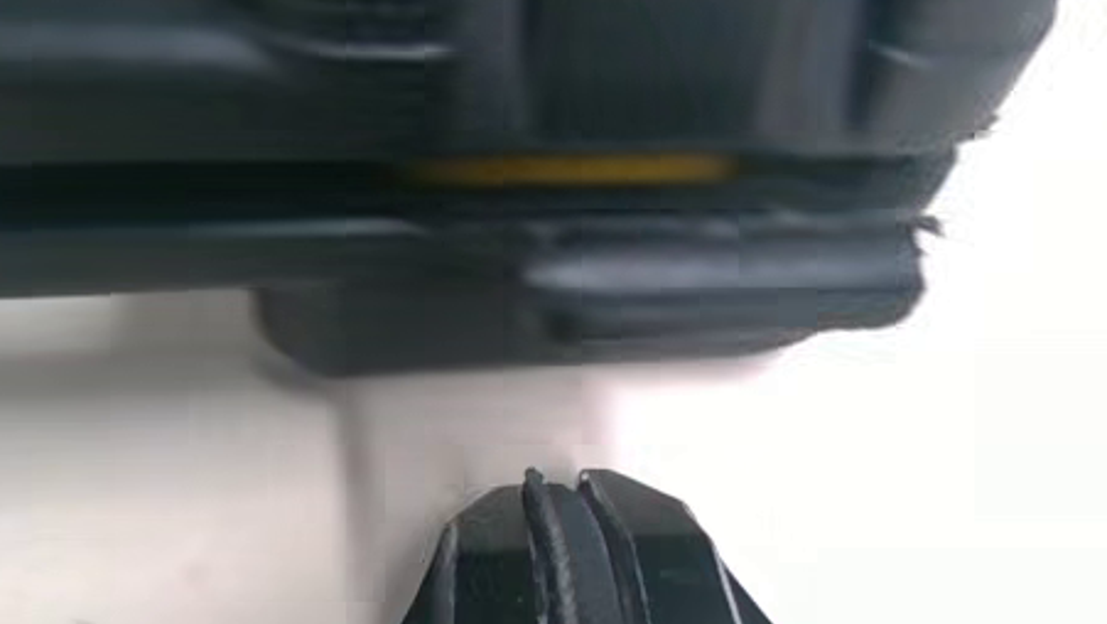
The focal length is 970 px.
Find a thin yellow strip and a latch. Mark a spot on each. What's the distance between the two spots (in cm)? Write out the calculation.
Thin yellow strip: at (563, 168), depth ≈ 6.9 cm
Latch: at (710, 271), depth ≈ 7.5 cm
Difference in the image plane ≈ 1.4 cm
Depth difference = 7.5 − 6.9 = 0.6 cm
Distance = √(difference in the image plane² + depth difference²) = √(1.4² + 0.6²) = 1.5 cm
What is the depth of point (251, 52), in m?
0.06
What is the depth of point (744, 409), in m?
0.11
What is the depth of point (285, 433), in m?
0.10
